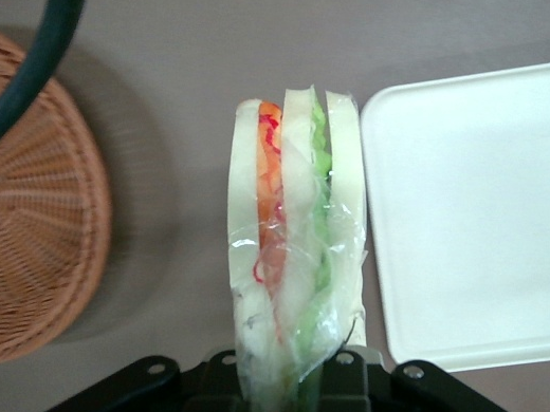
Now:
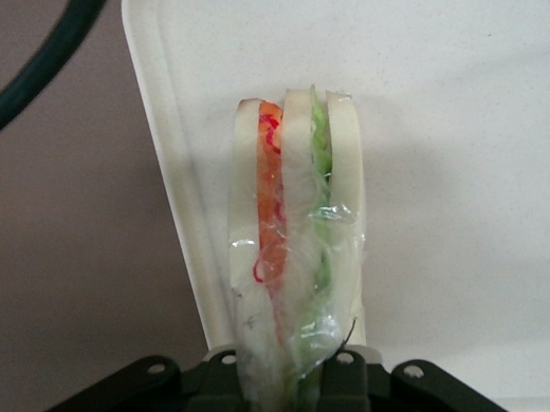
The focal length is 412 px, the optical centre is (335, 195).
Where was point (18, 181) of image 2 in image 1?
hidden
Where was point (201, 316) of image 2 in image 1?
[382, 293]
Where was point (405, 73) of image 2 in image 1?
[506, 154]
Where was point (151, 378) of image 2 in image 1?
on the gripper
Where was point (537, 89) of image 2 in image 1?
out of view
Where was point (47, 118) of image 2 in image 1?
hidden
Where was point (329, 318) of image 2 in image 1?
moved
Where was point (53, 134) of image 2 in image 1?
hidden
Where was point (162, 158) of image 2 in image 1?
[371, 199]
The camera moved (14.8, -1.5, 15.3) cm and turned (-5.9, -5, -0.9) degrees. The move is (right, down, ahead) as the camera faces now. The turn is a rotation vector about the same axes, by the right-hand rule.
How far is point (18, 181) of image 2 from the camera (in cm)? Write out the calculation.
Same point in image 1: hidden, so can't triangulate
Estimated depth ≈ 22.4 cm
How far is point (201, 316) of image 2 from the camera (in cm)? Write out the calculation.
Same point in image 1: (382, 293)
Lens distortion: small
With the camera's turn undone = (382, 293) rotated by (5.9, 5, 0.9) degrees = (416, 251)
Parallax in x = 416 − 201 = 215 px
Pixels from centre = 416 − 335 = 81 px
Depth = (focal length × move right − pixels from centre × move ahead) ÷ parallax = (412 × 14.8 − 81 × 15.3) ÷ 215 = (6097.6 − 1239.3) ÷ 215 = 4858.3 ÷ 215 = 22.6 cm
